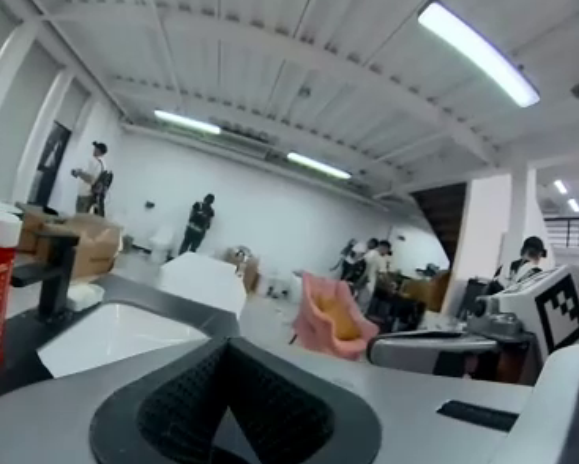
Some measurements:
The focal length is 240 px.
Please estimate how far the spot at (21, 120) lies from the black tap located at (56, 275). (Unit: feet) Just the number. 11.2
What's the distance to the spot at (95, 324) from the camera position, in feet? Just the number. 1.3
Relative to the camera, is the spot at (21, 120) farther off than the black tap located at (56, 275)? yep
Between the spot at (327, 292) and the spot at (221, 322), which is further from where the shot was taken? spot at (327, 292)
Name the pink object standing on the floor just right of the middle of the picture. It is a pink chair.
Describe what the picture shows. A tilted wide-angle view shows a large white room with bright ceiling lights, several people standing around, cardboard boxes and assorted equipment, with a grey surface and a dark gripper in the foreground.
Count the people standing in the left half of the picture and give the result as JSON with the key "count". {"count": 2}
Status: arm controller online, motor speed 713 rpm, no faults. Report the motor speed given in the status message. The motor speed is 713 rpm.
